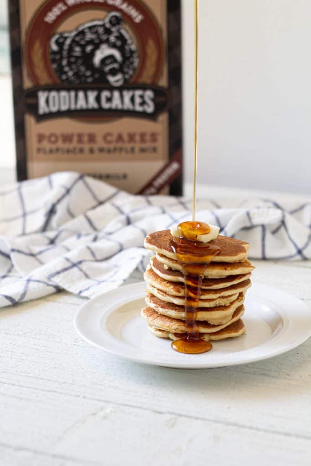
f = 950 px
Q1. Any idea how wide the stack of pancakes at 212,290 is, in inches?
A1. About 3.5 in across.

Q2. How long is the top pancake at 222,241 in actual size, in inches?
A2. Maybe 3.5 in.

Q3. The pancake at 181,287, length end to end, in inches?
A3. Roughly 3.4 in.

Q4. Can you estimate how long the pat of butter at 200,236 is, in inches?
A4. Roughly 1.6 in at its longest.

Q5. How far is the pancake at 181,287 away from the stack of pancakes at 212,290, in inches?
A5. Looks like 1.0 in.

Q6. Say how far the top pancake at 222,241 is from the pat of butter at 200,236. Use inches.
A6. Approximately 1.2 in.

